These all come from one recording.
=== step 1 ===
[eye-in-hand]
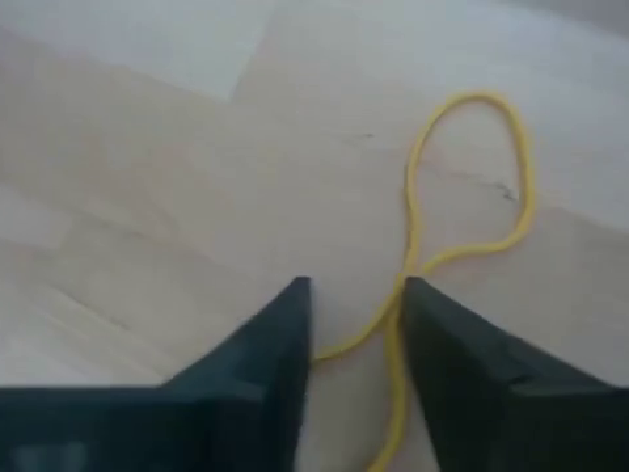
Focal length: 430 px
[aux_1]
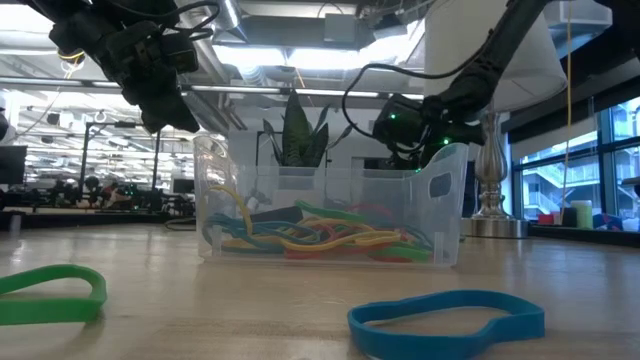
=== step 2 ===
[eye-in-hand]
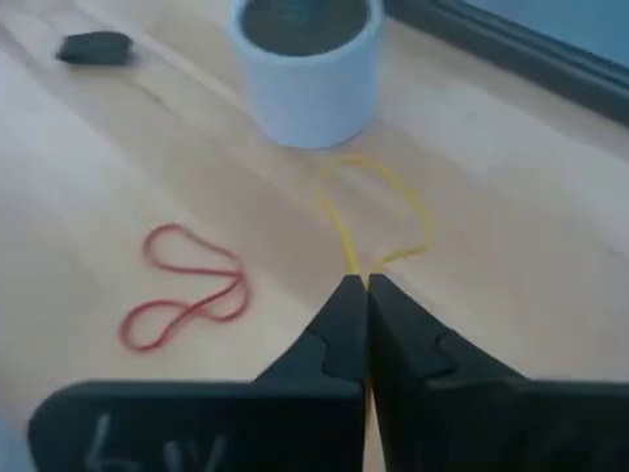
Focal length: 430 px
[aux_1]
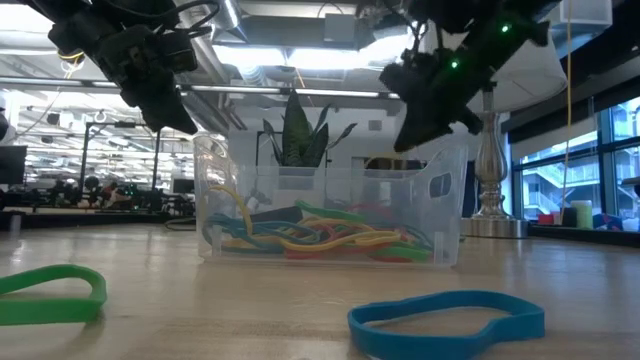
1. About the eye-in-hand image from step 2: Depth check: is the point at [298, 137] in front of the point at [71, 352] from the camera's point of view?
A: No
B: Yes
A: No
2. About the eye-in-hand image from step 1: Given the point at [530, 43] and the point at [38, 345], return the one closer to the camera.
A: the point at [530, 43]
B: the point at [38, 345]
B: the point at [38, 345]
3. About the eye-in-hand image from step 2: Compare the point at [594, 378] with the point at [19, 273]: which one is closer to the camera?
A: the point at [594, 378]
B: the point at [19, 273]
A: the point at [594, 378]
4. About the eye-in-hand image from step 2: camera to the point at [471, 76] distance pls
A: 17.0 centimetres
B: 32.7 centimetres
B: 32.7 centimetres
